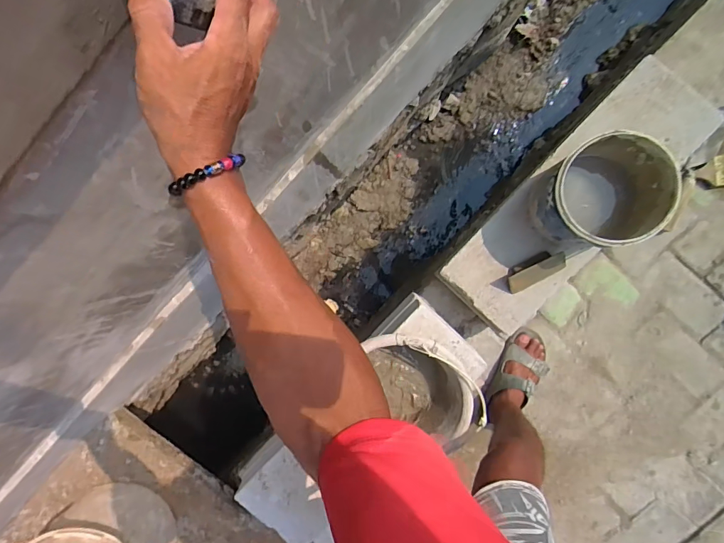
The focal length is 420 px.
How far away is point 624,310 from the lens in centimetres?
94.4

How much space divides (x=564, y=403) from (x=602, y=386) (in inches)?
3.71

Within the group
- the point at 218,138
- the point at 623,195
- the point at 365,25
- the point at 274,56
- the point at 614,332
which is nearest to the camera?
the point at 218,138

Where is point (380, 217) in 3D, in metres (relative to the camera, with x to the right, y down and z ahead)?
(0.057, -0.168, 1.330)

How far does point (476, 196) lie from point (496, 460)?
85.6cm

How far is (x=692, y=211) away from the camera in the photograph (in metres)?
0.92

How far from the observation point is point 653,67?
0.79 meters

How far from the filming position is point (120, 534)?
0.87m

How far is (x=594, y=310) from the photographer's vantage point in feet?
3.16

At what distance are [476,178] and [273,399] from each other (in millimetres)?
1128

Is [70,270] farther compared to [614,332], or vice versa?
[614,332]

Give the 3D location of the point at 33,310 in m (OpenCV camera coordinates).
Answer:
(-0.387, 0.047, 0.501)

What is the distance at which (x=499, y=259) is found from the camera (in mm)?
852

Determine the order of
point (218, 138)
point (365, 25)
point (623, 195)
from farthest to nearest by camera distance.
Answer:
1. point (623, 195)
2. point (365, 25)
3. point (218, 138)

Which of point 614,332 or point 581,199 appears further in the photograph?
point 614,332

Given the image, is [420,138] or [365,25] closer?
[365,25]

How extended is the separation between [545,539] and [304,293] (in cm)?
45.6

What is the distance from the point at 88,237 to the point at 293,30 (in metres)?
0.33

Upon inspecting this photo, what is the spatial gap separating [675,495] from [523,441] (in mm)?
579

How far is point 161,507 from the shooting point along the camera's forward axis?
3.305ft

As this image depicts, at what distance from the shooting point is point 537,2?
3.956ft

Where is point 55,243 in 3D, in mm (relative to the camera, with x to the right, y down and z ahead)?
(-320, -29, 443)

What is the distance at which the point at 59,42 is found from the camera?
27.5 cm
